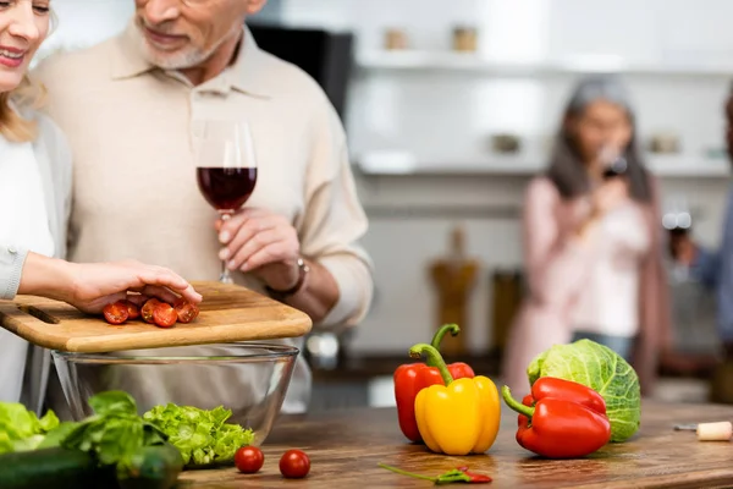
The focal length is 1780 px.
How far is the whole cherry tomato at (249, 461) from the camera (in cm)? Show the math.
Edges: (233, 459), (264, 459)
True size ≈ 3.2 cm
Size in the image = 264 − 233 = 31 px
Distance from the camera = focal length × true size / size in the image = 1780 × 3.2 / 31 = 183.7 cm
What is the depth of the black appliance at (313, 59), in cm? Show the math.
Edges: (251, 34), (352, 34)
True size ≈ 26.0 cm
Size in the image = 352 − 251 = 101 px
Distance from the camera = focal length × true size / size in the image = 1780 × 26.0 / 101 = 458.2 cm
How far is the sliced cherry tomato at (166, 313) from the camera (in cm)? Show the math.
Edges: (152, 315), (177, 315)
True size ≈ 2.8 cm
Size in the image = 177 − 152 = 25 px
Distance from the camera = focal length × true size / size in the image = 1780 × 2.8 / 25 = 199.4 cm
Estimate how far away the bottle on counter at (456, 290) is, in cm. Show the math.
Edges: (461, 227), (441, 352)
True size ≈ 37.0 cm
Size in the image = √((461 − 441)² + (352 − 227)²) = 127 px
Distance from the camera = focal length × true size / size in the image = 1780 × 37.0 / 127 = 518.6 cm
